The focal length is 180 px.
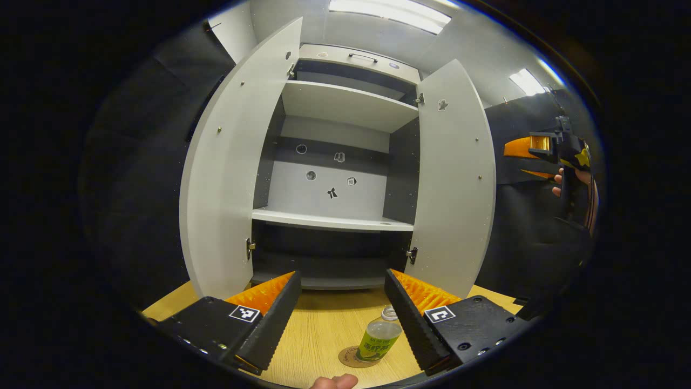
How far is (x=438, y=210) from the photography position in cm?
40.6

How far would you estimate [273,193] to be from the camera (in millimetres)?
635

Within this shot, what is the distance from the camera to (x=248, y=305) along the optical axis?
0.251 ft

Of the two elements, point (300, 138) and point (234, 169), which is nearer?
point (234, 169)

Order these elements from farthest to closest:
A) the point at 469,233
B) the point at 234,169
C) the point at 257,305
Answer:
the point at 469,233 → the point at 234,169 → the point at 257,305

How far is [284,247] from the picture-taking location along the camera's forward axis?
642 millimetres

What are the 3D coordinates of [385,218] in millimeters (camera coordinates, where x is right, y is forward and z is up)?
(147, 702, -96)

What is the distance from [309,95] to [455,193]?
1.771 ft

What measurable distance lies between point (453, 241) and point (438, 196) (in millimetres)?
139

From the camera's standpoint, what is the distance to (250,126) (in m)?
0.26

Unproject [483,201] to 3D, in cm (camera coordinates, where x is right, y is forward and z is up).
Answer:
(26.7, 27.2, -0.8)

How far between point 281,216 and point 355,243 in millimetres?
407

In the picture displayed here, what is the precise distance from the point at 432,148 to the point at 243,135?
0.47m

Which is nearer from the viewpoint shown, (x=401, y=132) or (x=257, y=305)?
(x=257, y=305)

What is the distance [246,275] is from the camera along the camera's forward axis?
30.5 cm

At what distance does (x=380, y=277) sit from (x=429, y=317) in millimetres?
509

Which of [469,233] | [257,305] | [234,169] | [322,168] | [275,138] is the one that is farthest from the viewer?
[322,168]

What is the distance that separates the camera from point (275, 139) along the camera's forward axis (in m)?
0.56

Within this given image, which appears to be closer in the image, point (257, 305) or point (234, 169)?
point (257, 305)

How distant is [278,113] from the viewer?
1.622 ft

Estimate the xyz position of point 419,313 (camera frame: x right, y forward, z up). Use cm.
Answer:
(4.1, 7.4, -7.6)

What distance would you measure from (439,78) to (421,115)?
0.18m

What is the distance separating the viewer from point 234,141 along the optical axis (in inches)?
8.20
